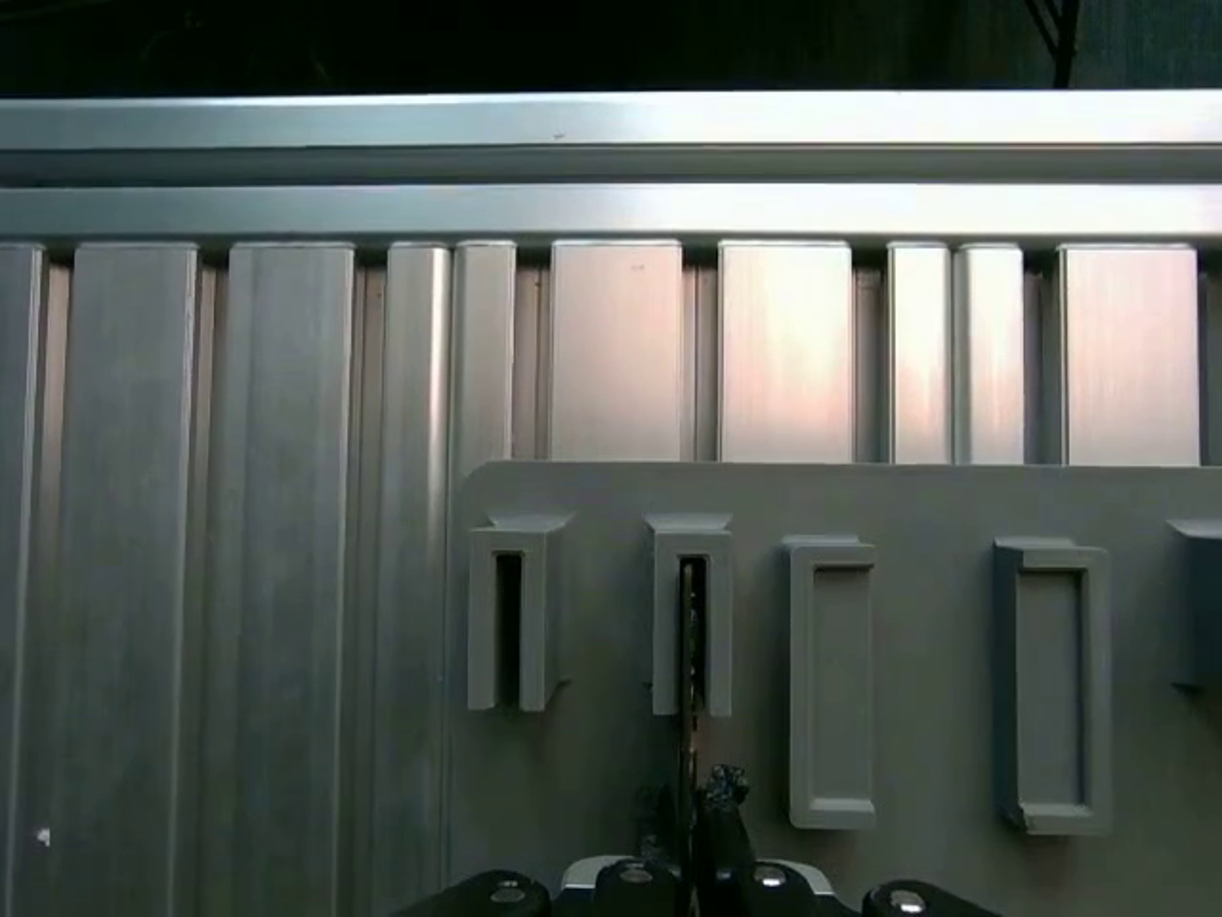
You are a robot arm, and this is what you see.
Measured across, the narrow slotted block @ [829, 568] comes to 2 cm.
The real-world length of the narrow slotted block @ [829, 568] comes to approximately 6 cm.
From where the picture was taken, the narrow slotted block @ [829, 568] is about 16 cm away.
